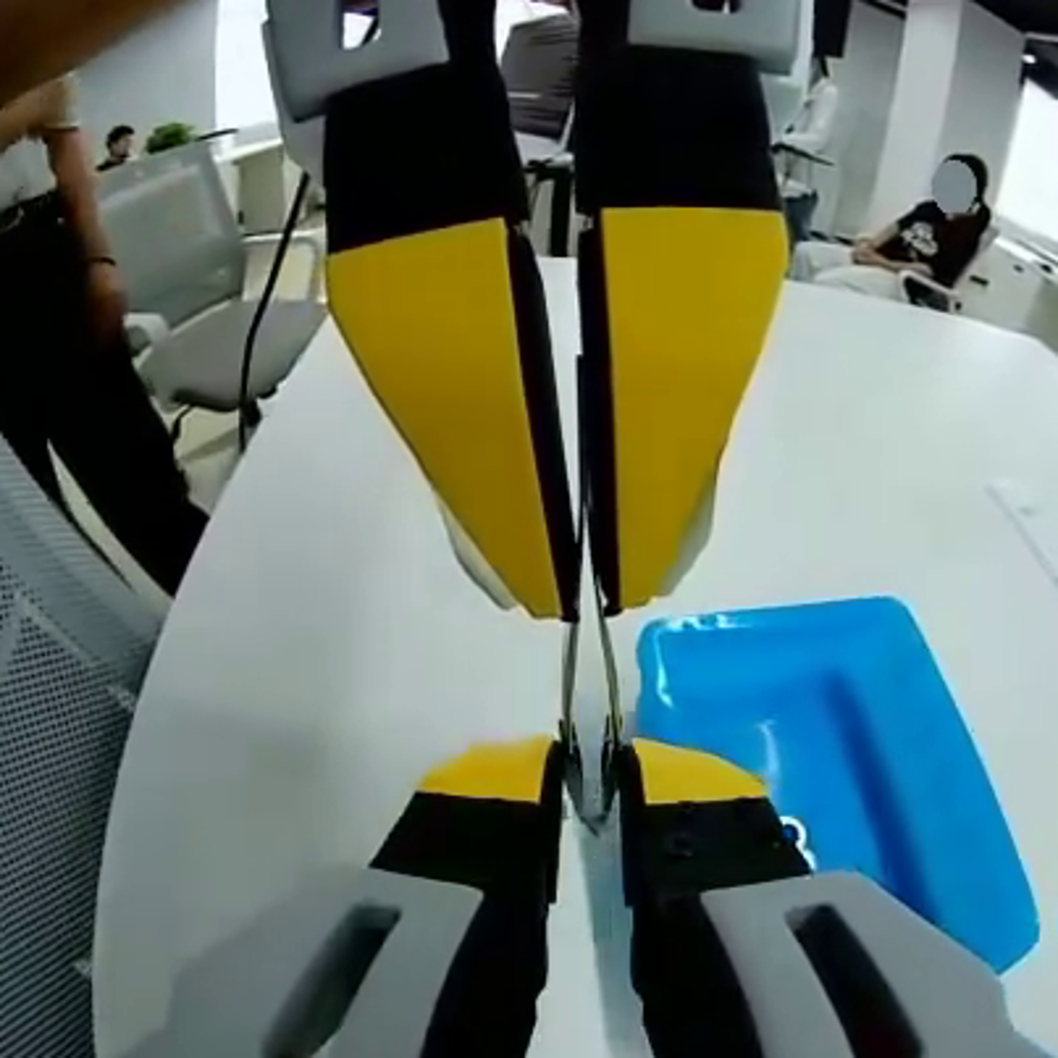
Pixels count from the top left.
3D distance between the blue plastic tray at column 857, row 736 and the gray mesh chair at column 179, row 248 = 66 inches
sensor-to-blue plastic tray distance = 8 inches
